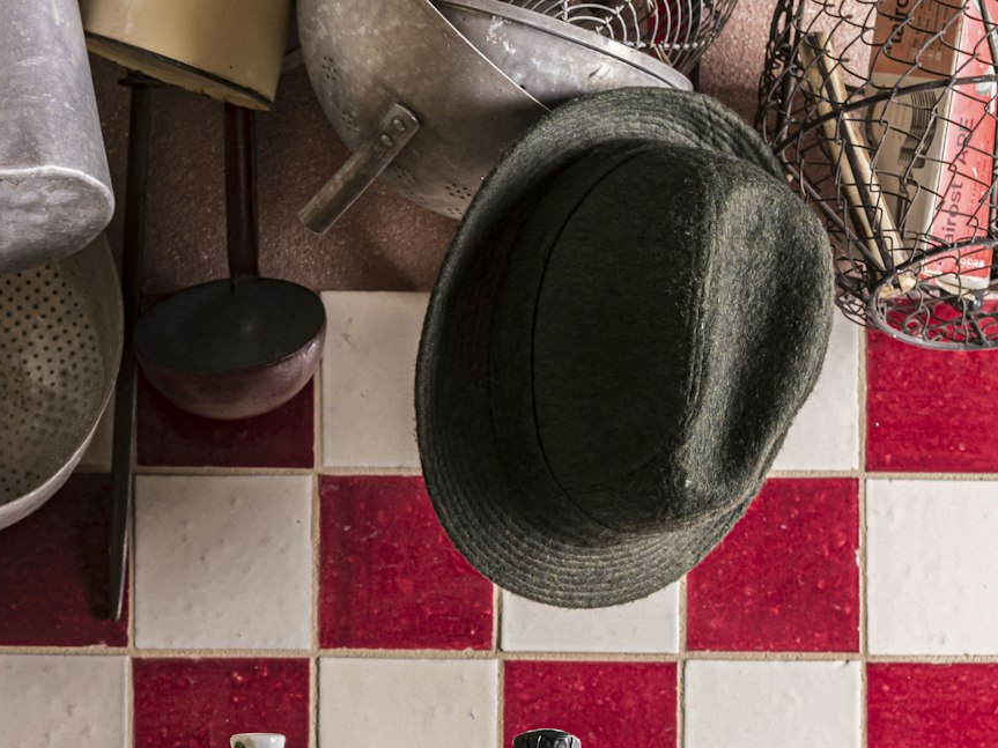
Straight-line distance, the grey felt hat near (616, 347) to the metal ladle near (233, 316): 0.2 m.
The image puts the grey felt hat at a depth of 1.5 m.
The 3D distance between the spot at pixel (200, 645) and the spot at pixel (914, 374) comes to 0.4 m.
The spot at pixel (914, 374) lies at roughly 1.6 m from the camera.
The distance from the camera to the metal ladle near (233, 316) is 1.6 m.
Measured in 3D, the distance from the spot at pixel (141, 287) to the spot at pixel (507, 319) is 0.2 m.
